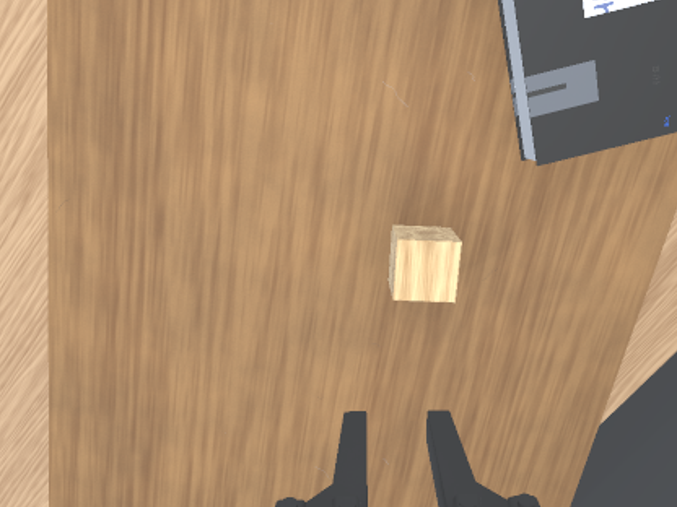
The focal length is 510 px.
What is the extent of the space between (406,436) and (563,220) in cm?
17.5

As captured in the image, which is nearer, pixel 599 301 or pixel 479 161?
pixel 479 161

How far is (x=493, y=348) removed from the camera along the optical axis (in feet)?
1.059

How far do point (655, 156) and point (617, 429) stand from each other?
593 millimetres

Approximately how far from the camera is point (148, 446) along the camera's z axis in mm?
348

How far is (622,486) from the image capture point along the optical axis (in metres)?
0.666

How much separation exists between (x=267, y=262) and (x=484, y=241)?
131mm

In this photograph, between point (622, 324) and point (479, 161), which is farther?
point (622, 324)

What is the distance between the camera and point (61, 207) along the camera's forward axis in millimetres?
303

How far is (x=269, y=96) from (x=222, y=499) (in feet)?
0.895

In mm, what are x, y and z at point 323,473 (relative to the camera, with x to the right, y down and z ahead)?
(-10, 153, 352)

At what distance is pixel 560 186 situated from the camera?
0.960 feet

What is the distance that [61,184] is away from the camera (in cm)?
29.9

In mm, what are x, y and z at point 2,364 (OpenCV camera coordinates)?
(-211, 70, 334)

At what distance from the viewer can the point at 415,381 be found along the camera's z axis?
0.331 m

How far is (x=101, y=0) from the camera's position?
272mm
